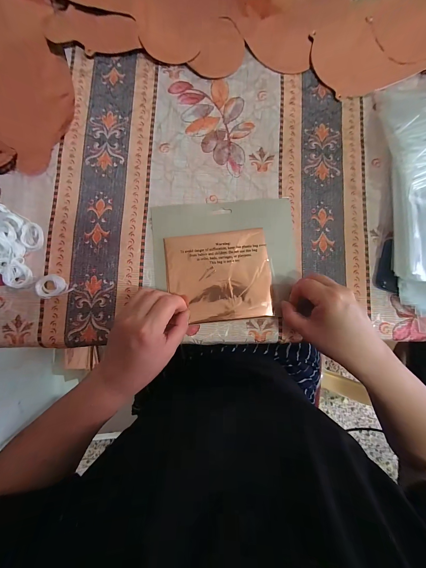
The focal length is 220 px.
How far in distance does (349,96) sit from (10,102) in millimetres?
491

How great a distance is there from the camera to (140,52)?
32.8 cm

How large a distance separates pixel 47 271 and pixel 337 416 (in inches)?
46.00

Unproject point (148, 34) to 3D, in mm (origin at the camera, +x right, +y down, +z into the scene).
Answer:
(-95, -371, 329)

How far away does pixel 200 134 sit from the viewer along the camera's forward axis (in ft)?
1.065

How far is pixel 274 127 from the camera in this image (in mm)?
329

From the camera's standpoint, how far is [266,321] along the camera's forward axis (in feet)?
0.985

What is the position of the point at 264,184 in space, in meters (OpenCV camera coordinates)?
(0.075, -0.145, 0.321)

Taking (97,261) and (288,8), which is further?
(288,8)

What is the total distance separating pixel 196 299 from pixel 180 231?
0.097 meters

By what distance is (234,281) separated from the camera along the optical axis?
0.299 metres

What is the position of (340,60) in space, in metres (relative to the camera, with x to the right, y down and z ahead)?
(0.196, -0.342, 0.339)

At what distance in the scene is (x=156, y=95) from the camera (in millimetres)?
327

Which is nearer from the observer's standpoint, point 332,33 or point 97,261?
point 97,261

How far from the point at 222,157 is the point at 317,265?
0.206m

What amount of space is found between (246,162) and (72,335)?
33.6 centimetres

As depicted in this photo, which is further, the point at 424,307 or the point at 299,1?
the point at 299,1

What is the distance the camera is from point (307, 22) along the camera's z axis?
0.337 m

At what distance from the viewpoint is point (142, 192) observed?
1.025ft

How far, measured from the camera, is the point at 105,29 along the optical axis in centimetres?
32.6

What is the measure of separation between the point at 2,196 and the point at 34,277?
4.86 inches
